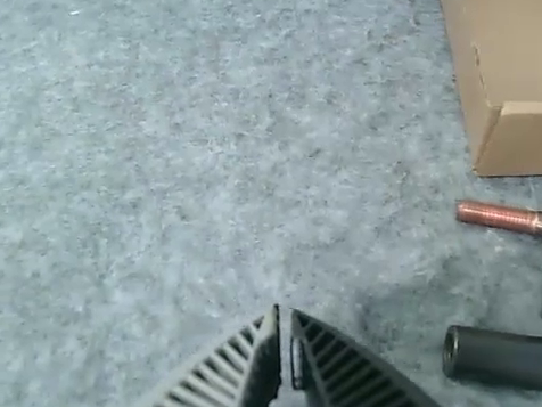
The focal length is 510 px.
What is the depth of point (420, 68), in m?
0.23
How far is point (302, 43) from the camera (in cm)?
23.0
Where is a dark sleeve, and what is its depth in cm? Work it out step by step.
Position in the image: (501, 358)
Opposite edges: (498, 385), (505, 332)
Size in the image = √((505 - 498)² + (385 - 332)²) = 53 px
Physical size ≈ 1.6 cm
Distance from the camera = focal length × physical size / size in the image = 510 × 1.6 / 53 = 15.4 cm
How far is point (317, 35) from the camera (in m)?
0.23
